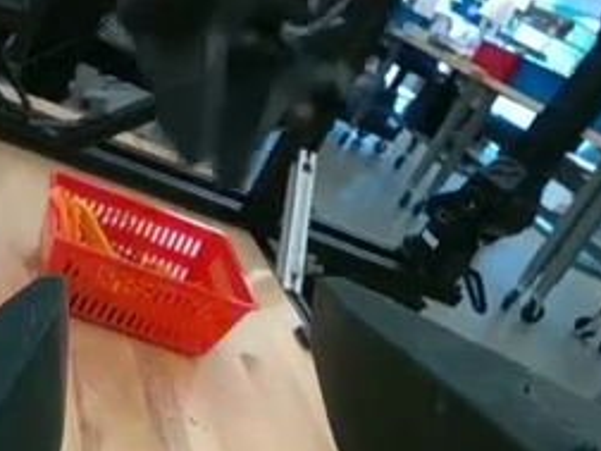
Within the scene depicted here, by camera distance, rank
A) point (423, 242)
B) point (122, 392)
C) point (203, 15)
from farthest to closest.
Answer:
point (423, 242) → point (122, 392) → point (203, 15)

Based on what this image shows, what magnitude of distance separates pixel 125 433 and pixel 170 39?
22.7 centimetres

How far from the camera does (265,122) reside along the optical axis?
36.3cm

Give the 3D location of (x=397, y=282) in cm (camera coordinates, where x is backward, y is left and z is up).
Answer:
(-93.8, -10.4, -6.4)

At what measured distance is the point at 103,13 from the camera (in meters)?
1.063

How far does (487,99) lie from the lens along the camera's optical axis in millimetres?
4434

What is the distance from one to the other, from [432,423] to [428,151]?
4.584 meters

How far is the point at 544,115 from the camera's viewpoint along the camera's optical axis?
2.973ft

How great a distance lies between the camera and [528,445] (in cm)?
6.8

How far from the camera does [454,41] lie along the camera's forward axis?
15.140 ft

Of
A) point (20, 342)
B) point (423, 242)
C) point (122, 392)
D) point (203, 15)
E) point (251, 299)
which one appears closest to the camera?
point (20, 342)

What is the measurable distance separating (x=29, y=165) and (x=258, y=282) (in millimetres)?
240

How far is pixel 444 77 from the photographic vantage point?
446.5cm

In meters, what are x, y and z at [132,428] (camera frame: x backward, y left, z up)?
(-0.440, 0.096, -0.116)

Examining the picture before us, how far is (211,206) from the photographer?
0.818 m

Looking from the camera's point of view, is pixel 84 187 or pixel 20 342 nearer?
pixel 20 342

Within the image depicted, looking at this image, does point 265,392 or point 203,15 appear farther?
point 265,392

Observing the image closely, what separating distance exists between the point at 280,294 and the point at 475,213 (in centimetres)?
29.9

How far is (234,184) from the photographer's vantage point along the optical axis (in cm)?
34.5

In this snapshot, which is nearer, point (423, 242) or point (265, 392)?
point (265, 392)

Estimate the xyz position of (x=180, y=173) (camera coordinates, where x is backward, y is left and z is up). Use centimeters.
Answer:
(-83.4, 13.1, 5.7)

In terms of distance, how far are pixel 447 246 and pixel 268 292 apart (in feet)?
0.973

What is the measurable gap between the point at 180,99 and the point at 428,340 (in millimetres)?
250
